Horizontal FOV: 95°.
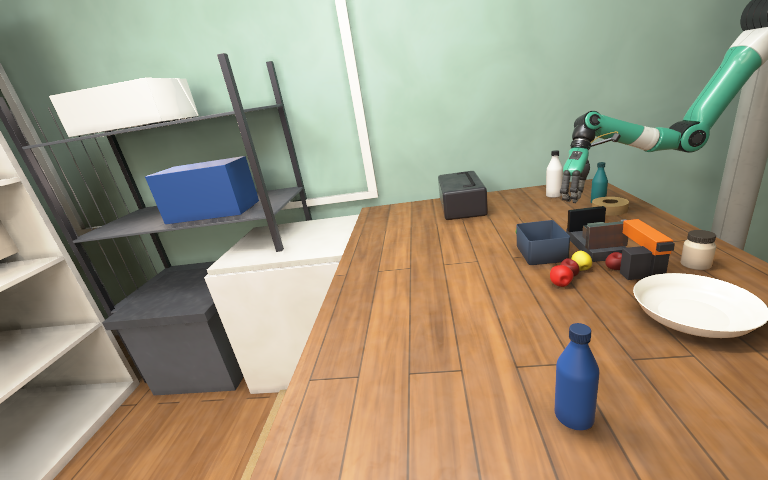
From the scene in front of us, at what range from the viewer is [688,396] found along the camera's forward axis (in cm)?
66.4

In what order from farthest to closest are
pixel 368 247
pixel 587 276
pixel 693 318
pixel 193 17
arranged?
pixel 193 17
pixel 368 247
pixel 587 276
pixel 693 318

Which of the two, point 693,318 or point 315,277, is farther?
point 315,277

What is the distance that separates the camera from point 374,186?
204.9cm

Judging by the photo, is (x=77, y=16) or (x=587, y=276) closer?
(x=587, y=276)

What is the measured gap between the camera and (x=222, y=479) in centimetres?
148.5

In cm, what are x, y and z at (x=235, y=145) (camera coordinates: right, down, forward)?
(-85.3, -54.3, 204.4)

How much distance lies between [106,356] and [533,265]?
2303 mm

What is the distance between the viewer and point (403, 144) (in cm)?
197.2

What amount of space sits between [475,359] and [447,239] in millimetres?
707

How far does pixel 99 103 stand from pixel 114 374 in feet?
4.928

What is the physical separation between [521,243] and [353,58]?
4.100 ft

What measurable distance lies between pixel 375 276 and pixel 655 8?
179.5cm

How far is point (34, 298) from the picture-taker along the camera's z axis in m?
1.885

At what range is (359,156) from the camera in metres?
2.016

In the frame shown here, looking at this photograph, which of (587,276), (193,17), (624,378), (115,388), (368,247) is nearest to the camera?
(624,378)

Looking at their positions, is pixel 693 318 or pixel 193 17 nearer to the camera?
pixel 693 318

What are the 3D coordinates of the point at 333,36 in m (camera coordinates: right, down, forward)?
(-0.254, -1.022, 1.786)

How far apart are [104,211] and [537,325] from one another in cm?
260.6

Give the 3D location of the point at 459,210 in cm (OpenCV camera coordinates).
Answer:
(34.9, -13.6, 164.2)

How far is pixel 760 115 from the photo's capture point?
1352 mm

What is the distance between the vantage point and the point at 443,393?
757mm

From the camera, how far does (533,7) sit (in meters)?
1.676
